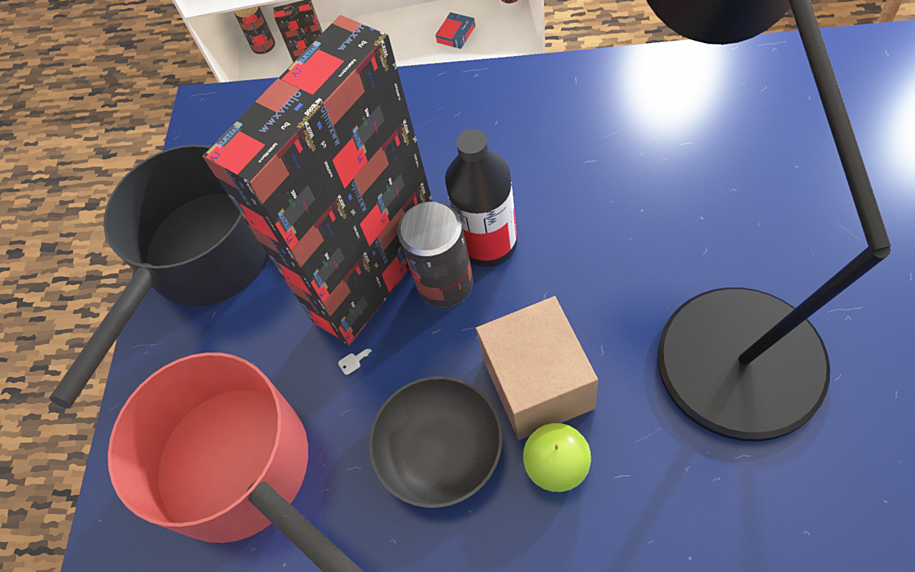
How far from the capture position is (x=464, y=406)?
784 mm

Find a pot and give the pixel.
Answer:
(168,231)

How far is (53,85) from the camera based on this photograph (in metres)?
2.08

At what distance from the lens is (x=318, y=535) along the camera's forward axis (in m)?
0.65

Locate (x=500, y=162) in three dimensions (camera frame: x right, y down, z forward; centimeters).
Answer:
(4.4, -12.5, 76.6)

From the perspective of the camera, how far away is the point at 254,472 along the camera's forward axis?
78.7cm

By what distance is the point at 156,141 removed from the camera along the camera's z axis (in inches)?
75.92

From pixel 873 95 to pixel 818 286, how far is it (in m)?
0.29

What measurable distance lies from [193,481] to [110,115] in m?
1.51

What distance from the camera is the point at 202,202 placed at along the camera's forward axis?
969 millimetres

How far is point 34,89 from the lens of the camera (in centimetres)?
207.9

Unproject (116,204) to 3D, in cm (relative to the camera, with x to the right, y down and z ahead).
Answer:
(-39.9, -9.6, 88.0)

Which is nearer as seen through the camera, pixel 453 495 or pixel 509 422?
pixel 453 495

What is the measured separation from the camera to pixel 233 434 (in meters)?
0.81

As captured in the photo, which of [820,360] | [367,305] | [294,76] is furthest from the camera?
[367,305]

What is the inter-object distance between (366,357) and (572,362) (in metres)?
0.24

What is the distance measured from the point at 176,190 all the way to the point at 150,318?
0.17m

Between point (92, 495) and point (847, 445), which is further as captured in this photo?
point (92, 495)
